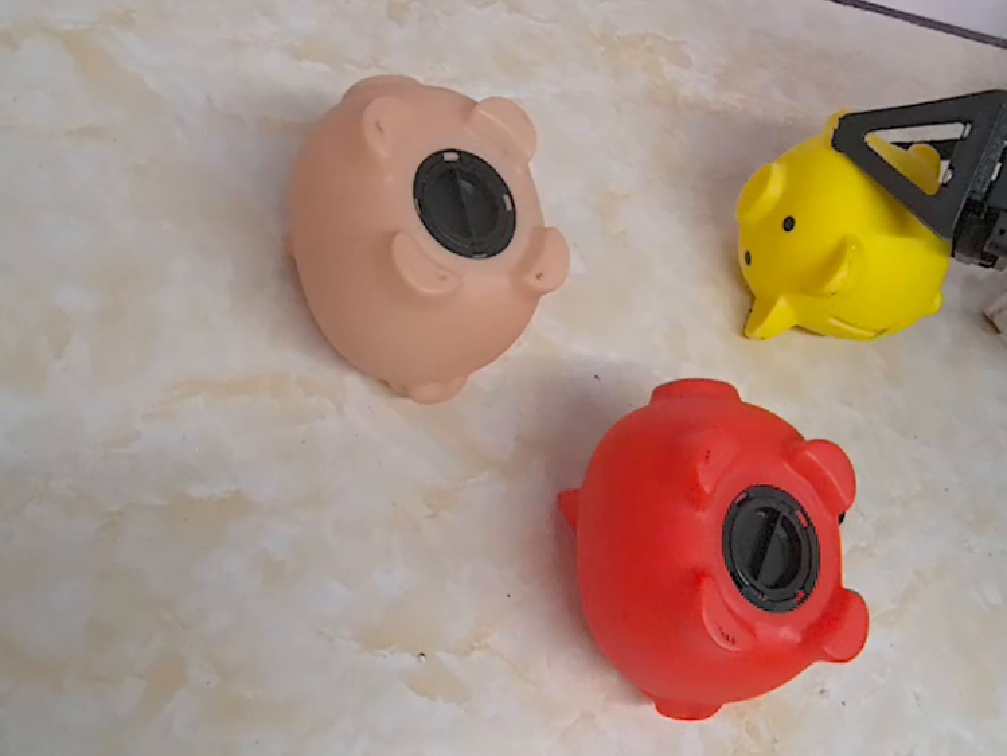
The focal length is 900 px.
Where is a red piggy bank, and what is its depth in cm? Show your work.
Pixel: (706, 507)
Edge pixels: (581, 593), (854, 482)
Size in pixels = sqrt((854 - 581)^2 + (593 - 482)^2) = 295 px
True size: about 11.2 cm
Depth = focal length * true size / size in pixels = 900 * 11.2 / 295 = 34.2 cm
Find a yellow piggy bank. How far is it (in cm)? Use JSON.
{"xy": [840, 261], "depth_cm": 44.6}
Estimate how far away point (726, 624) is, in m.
0.310
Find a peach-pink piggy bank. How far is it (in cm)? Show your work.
Pixel: (429, 256)
Edge pixels: (320, 328), (529, 118)
Size in pixels = sqrt((529 - 320)^2 + (328 - 118)^2) = 296 px
True size: about 11.6 cm
Depth = focal length * true size / size in pixels = 900 * 11.6 / 296 = 35.3 cm
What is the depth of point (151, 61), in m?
0.436
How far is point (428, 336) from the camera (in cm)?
34.6
